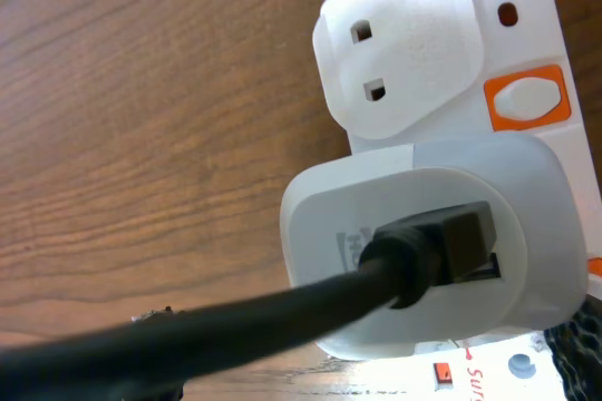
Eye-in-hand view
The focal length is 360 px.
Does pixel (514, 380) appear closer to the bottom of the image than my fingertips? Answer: Yes.
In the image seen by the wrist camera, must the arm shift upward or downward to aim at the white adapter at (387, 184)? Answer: Up.
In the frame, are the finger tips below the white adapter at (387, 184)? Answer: Yes.
